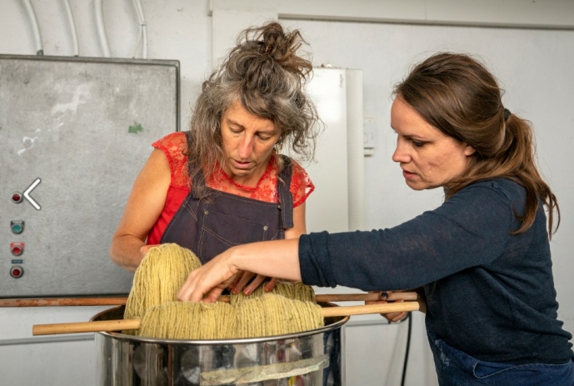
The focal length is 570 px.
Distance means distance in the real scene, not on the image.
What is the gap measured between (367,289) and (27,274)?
162 centimetres

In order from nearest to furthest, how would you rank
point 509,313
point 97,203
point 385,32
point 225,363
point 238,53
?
1. point 225,363
2. point 509,313
3. point 238,53
4. point 97,203
5. point 385,32

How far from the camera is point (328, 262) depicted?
0.91 m

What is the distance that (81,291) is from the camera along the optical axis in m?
2.15

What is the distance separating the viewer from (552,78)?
2699 millimetres

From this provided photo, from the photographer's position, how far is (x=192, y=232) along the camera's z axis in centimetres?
149

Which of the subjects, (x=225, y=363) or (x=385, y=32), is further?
(x=385, y=32)

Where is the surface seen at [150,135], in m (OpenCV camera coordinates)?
(-0.52, -0.22, 2.19)

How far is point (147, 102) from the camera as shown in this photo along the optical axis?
7.11ft

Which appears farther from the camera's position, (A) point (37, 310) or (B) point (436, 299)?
(A) point (37, 310)

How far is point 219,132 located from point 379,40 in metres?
1.32

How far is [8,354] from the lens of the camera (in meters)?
2.25

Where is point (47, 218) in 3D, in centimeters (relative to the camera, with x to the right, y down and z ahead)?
(-89, 9, 212)

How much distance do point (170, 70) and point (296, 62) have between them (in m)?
0.89

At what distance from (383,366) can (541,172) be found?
45.8 inches

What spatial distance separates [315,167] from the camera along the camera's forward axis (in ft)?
7.74

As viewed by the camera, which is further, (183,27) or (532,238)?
(183,27)

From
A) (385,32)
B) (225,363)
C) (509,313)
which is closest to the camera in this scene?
(225,363)

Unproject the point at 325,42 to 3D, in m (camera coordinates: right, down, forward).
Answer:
(0.17, -0.66, 2.48)

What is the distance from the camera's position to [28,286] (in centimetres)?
212

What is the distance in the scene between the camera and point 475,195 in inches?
38.9

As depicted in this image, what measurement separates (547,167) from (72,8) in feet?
7.27

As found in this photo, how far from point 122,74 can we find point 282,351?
5.17 ft
